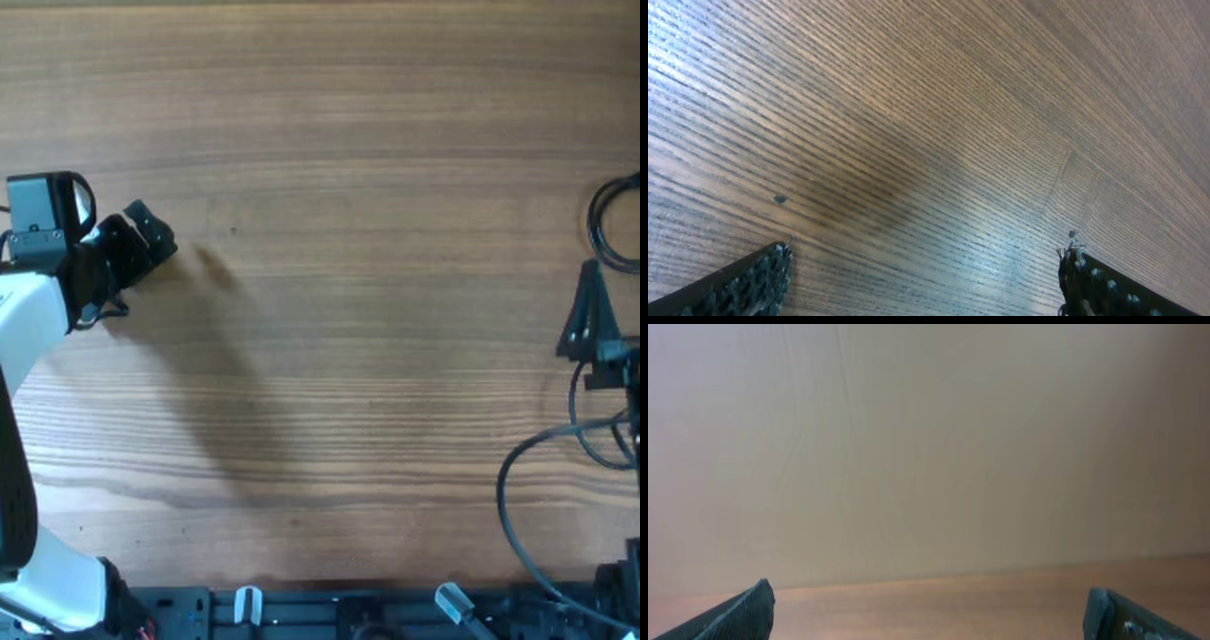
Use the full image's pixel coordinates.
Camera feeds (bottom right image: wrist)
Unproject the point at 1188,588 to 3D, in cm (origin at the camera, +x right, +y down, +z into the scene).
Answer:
(40.5, 16.5, 50.2)

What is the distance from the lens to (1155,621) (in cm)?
7.1

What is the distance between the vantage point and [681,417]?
2.053 feet

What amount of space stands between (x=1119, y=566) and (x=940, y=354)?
48.9cm

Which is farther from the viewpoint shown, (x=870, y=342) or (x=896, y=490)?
(x=896, y=490)

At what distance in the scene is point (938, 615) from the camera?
536 millimetres

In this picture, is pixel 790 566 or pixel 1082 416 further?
pixel 790 566

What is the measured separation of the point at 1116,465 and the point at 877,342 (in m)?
0.460

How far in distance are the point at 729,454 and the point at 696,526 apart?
0.185 m

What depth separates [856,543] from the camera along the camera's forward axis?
2.164ft

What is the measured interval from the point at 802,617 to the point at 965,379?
505 millimetres

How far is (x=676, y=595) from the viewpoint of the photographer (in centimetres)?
74.2

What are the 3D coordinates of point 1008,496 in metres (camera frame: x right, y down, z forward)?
(0.146, 0.027, 0.601)

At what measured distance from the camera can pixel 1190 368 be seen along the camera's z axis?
51.2 cm

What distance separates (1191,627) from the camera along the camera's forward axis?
42.9cm

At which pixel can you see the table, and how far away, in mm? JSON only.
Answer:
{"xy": [948, 596], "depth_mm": 581}

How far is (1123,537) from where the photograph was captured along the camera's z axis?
597 millimetres

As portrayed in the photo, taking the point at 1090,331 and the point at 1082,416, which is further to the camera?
the point at 1082,416
